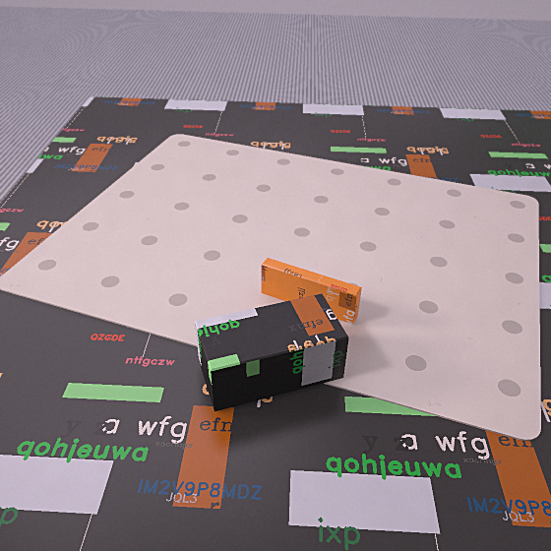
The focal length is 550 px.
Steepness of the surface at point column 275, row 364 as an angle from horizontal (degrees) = 90
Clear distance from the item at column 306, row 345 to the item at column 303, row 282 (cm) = 1.8
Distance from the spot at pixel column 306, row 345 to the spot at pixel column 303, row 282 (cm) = 7.1
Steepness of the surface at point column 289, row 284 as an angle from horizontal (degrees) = 90
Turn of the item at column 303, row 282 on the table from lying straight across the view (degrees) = 27
